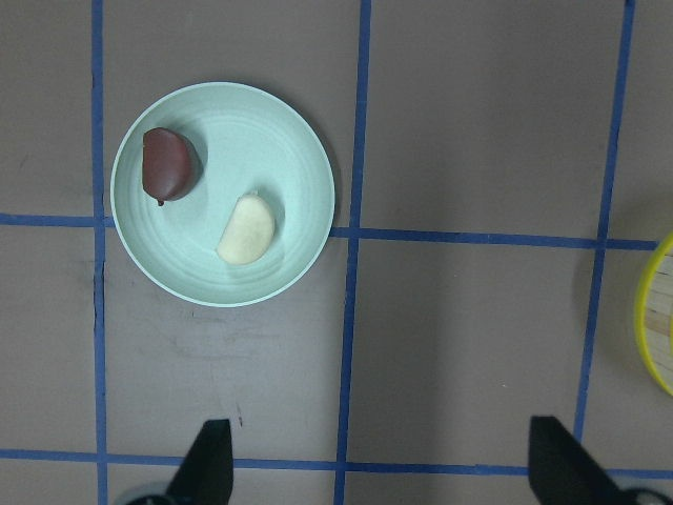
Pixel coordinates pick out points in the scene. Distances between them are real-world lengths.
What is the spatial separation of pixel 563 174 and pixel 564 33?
0.130 m

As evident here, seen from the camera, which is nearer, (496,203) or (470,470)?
(496,203)

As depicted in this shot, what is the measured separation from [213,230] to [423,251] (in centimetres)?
20.3

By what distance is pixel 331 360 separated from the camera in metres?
0.488

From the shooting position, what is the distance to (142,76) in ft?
1.473

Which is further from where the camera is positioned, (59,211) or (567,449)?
(59,211)

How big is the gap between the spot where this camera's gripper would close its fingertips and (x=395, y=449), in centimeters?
37.3

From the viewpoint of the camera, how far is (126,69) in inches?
17.63

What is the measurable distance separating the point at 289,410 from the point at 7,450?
0.290 meters

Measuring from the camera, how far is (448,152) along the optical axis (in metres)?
0.464

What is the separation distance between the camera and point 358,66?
45.2 cm

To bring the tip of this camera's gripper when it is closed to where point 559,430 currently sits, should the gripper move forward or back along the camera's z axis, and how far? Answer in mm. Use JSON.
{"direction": "back", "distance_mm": 27}

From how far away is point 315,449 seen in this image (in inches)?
19.65

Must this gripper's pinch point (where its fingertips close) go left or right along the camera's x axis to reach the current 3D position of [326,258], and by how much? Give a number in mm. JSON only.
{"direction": "left", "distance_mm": 26}

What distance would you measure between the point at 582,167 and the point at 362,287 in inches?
9.52

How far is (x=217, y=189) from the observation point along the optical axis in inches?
18.11

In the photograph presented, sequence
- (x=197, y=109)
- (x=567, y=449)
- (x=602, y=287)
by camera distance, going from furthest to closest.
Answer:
(x=602, y=287) > (x=197, y=109) > (x=567, y=449)

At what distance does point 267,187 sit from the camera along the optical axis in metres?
0.461

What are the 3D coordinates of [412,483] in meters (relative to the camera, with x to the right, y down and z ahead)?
(0.075, 0.241, 0.506)

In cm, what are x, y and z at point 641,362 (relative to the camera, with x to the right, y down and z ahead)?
(30.7, 11.3, 49.4)

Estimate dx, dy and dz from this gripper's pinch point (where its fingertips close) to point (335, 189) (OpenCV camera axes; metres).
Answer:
(-0.017, -0.118, 0.306)

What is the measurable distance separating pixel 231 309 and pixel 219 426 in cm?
34.7

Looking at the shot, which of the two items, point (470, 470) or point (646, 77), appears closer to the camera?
point (646, 77)

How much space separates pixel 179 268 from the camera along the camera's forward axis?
1.521 ft

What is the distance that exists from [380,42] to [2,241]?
40.5cm

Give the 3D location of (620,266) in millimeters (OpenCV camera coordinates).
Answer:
(278, 15, 481)

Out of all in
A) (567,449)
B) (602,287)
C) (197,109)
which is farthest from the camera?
(602,287)
